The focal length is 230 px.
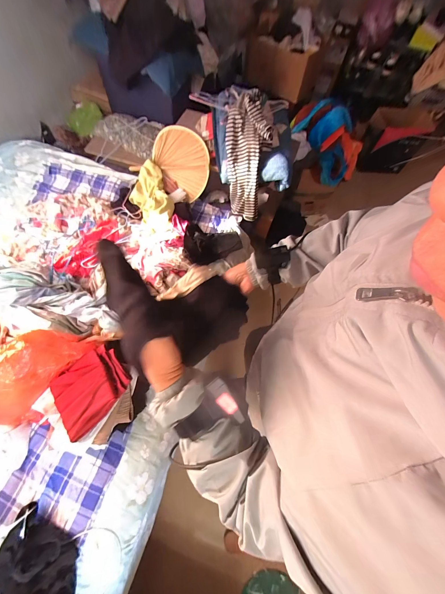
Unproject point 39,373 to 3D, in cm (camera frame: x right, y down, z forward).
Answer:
(-58.7, 24.6, 70.3)

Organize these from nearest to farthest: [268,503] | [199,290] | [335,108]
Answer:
[268,503]
[199,290]
[335,108]

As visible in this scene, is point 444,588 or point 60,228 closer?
point 444,588

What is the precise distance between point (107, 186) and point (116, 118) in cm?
42.1

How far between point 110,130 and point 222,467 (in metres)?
1.621

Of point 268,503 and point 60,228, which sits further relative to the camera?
point 60,228

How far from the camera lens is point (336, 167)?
1.662 meters

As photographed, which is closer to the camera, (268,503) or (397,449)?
(397,449)

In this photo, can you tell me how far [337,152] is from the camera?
5.341 feet

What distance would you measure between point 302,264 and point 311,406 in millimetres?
309

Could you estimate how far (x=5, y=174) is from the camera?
115.7 cm

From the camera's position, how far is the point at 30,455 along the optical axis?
751 millimetres

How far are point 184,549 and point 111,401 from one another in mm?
987

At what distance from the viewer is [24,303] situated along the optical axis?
2.574 ft

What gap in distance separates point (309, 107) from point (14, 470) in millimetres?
2525

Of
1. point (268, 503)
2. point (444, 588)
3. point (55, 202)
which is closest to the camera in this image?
point (444, 588)

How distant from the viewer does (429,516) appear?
0.121 meters

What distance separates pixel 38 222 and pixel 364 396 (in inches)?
54.20

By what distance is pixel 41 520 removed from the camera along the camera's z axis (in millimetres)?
671

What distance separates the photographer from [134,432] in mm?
810

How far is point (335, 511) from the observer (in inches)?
6.32

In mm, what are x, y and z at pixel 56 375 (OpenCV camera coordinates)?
(-580, 274, 765)

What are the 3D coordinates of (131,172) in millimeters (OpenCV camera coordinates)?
(-486, -652, 1202)
